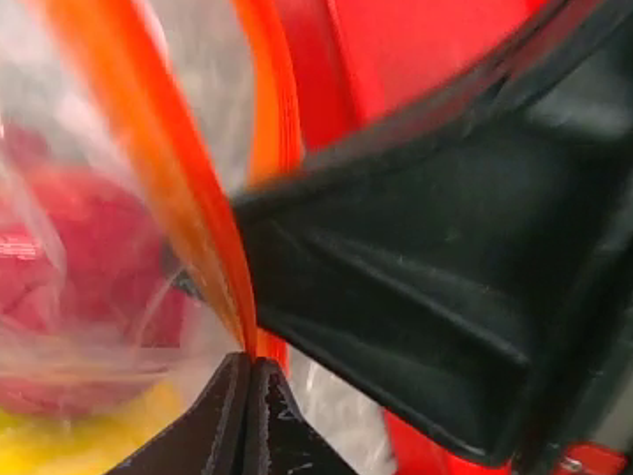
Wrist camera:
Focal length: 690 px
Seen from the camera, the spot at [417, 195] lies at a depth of five inches.
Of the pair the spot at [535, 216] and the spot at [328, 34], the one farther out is the spot at [328, 34].
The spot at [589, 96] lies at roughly four inches from the camera.
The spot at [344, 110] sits eleven inches from the camera.
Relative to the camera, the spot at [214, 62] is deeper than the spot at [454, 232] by eight inches.
